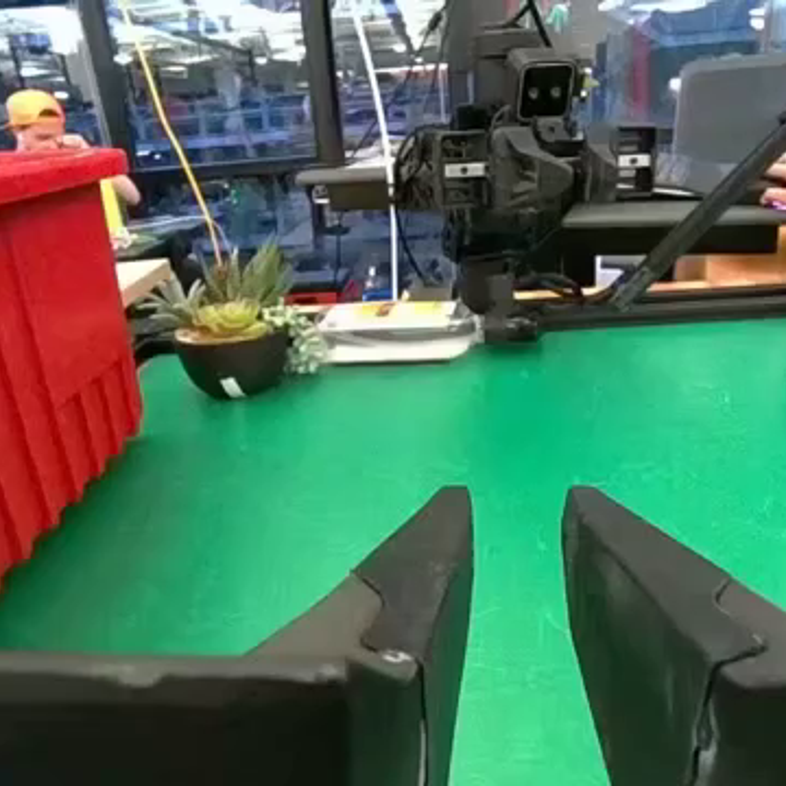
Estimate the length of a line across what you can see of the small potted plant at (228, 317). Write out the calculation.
Actual size ~ 12.7 cm
Edges: (205, 265), (261, 391)
Apparent size = sqrt((261 - 205)**2 + (391 - 265)**2) = 138 px
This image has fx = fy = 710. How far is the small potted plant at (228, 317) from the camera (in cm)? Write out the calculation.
Depth = focal length * actual size / apparent size = 710 * 12.7 / 138 = 65.3 cm
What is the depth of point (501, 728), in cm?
28.6
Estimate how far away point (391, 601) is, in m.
0.068
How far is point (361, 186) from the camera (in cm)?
113.4
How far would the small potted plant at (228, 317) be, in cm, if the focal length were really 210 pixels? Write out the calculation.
Depth = focal length * actual size / apparent size = 210 * 12.7 / 138 = 19.3 cm
